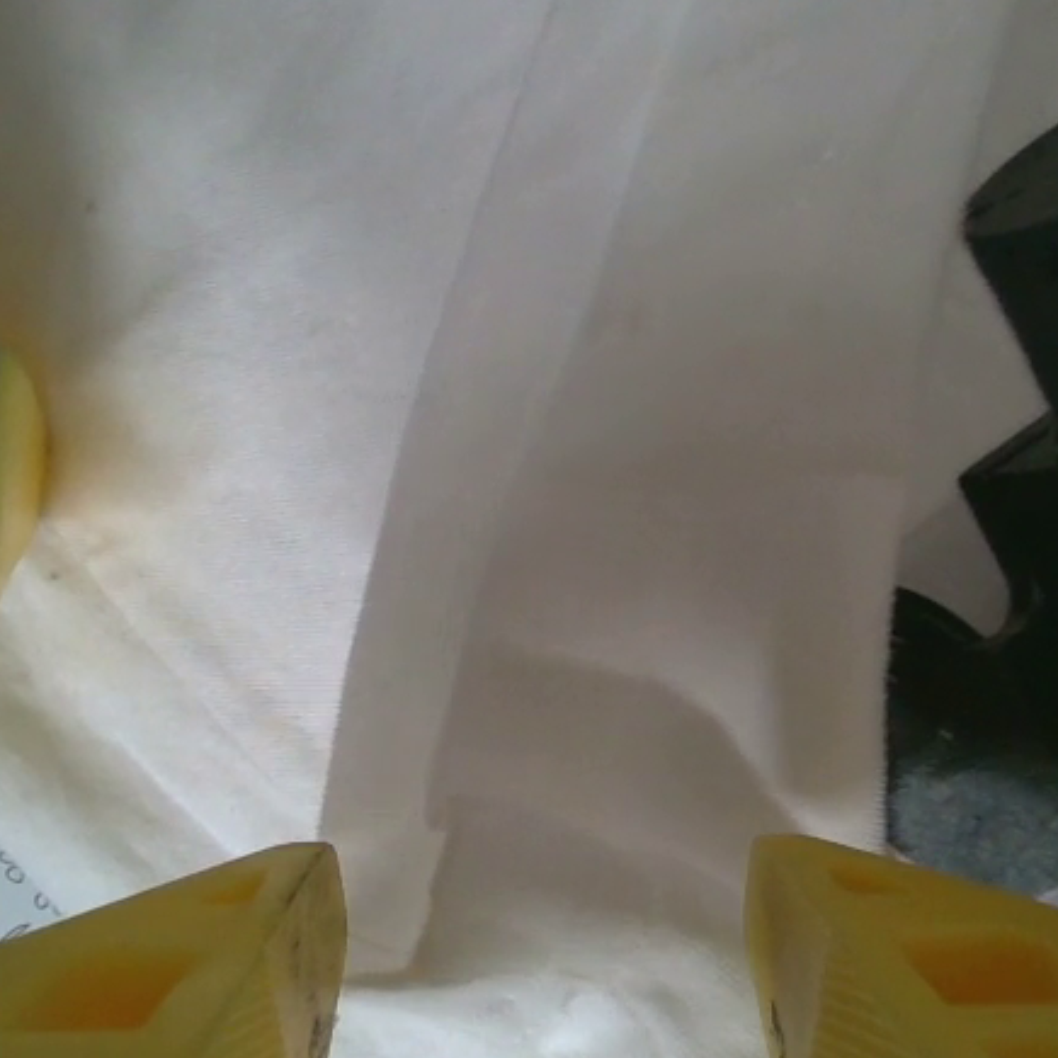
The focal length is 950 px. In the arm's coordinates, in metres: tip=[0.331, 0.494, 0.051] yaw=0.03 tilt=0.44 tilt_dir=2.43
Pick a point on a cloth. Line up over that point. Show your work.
Cloth: at (464, 292)
Going straight down, the gripper lands at: (610, 780)
Offset right in the image: about -0.019 m
Offset up in the image: about 0.060 m
Image right, in the arm's axes = (cos(yaw), sin(yaw)) = (cos(0.03), sin(0.03)) = (1.000, 0.030)
Image up, in the arm's axes = (-sin(yaw), cos(yaw)) = (-0.030, 1.000)
Move = offset right * image right + offset up * image up = -0.019 * (1.000, 0.030) + 0.060 * (-0.030, 1.000) = (-0.021, 0.059) m
New position = tip + move = (0.331, 0.494) + (-0.021, 0.059) = (0.310, 0.553) m
Distance to move = sqrt((-0.021)^2 + 0.059^2) = 0.063 m
Lined up already (within 0.02 m)? 0.063 >= 0.02, so no
